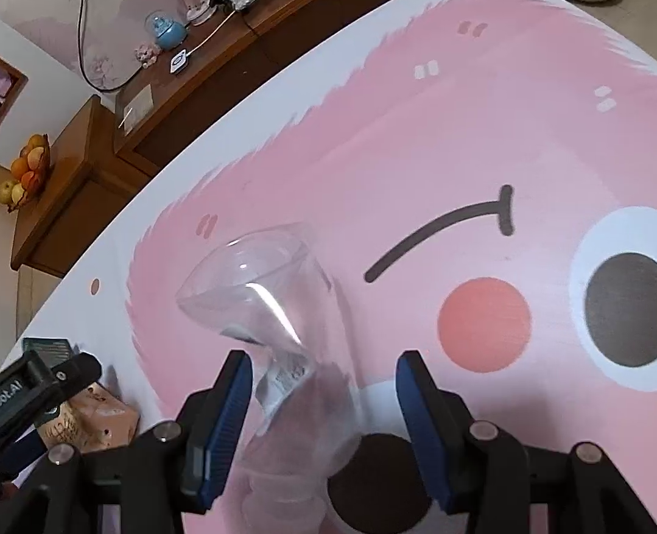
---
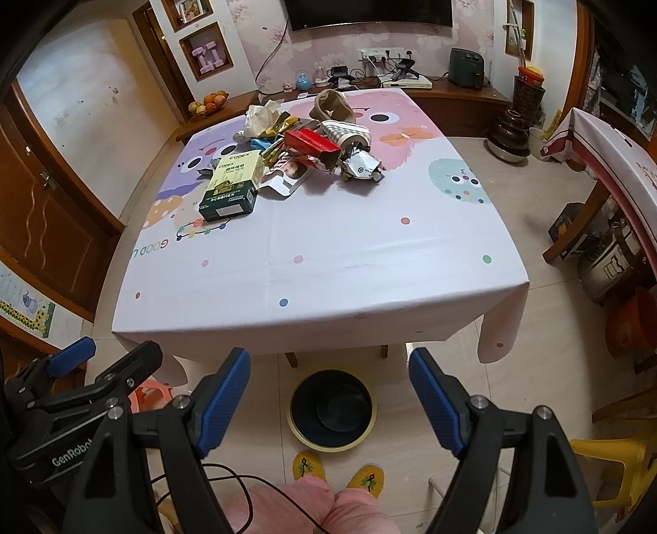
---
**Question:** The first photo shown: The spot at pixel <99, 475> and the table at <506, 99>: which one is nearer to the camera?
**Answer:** The spot at pixel <99, 475>

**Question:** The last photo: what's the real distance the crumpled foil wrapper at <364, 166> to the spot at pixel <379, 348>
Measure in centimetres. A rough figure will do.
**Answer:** 69 cm

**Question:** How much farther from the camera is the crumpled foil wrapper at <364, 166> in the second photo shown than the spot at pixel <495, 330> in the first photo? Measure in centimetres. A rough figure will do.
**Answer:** 20 cm

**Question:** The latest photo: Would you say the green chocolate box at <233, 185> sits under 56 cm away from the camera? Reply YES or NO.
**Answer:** YES

